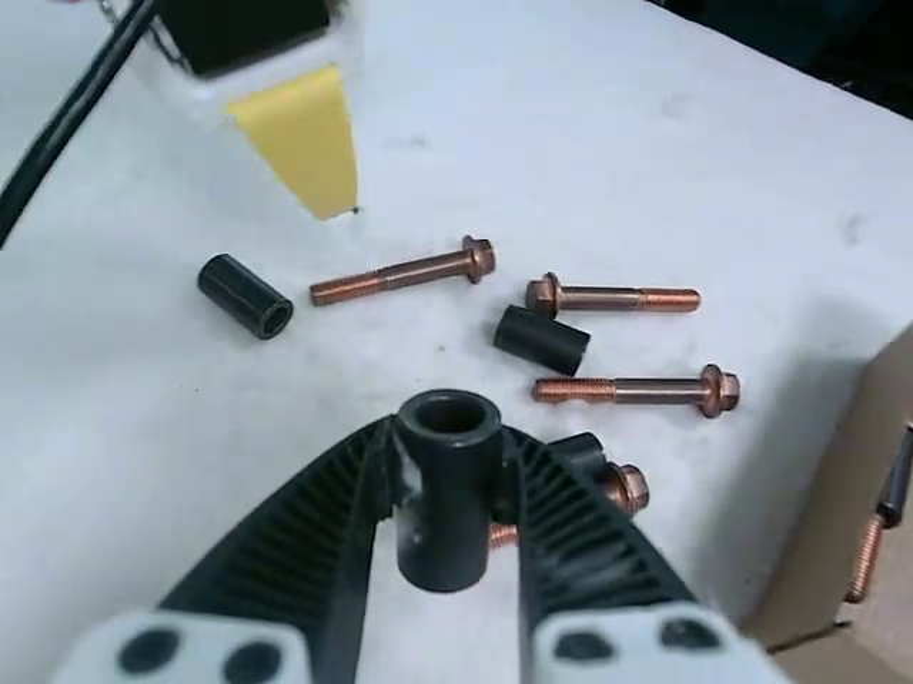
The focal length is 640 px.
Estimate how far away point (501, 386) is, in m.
0.237
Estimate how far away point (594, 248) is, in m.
0.283
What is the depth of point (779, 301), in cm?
27.7
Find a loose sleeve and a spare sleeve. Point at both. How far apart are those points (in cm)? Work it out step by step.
Loose sleeve: pixel (542, 339), depth ≈ 23.4 cm
Spare sleeve: pixel (244, 295), depth ≈ 22.9 cm
Difference in the image plane ≈ 10.8 cm
Depth difference = 23.4 - 22.9 = 0.5 cm
Distance = √(difference in the image plane² + depth difference²) = √(10.8² + 0.5²) = 10.8 cm
